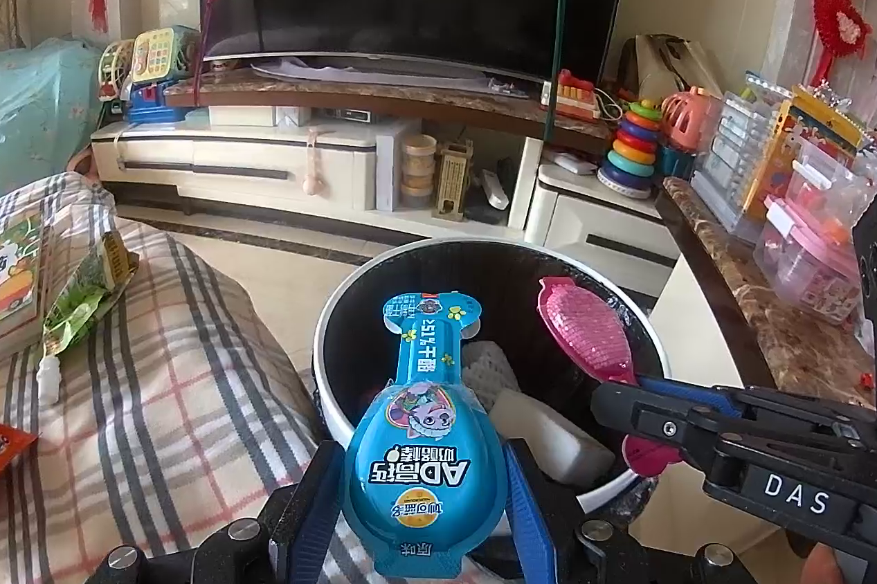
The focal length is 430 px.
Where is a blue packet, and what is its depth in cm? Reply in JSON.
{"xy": [426, 481], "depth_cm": 10.2}
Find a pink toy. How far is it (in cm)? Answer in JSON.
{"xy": [579, 320], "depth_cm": 17.9}
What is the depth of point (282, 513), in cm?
8.3
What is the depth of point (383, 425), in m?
0.11
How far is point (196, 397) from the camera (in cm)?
20.3
